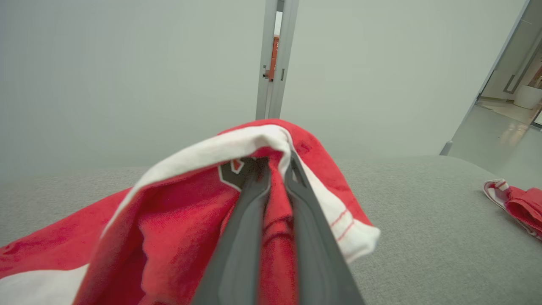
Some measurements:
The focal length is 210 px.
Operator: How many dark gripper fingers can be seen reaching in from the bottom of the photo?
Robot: There are two dark gripper fingers.
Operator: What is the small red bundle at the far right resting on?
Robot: It is resting on the grey surface.
Operator: Range to the spot at x=189, y=137? A rough figure will do.
Robot: About 0.65 m from the camera.
Operator: Let me check the distance from the pale wall near x=127, y=76 to the spot at x=428, y=192. A rough figure will do.
Robot: It's about 0.73 m.
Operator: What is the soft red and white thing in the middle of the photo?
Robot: It is a piece of red and white cloth, possibly a garment.
